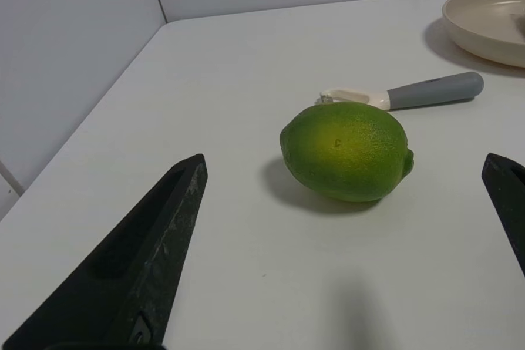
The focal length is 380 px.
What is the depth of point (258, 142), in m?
0.33
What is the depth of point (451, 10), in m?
0.45
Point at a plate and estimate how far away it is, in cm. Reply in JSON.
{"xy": [487, 20], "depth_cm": 46.4}
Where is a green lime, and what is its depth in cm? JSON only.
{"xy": [343, 140], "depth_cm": 21.7}
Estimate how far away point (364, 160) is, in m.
0.22
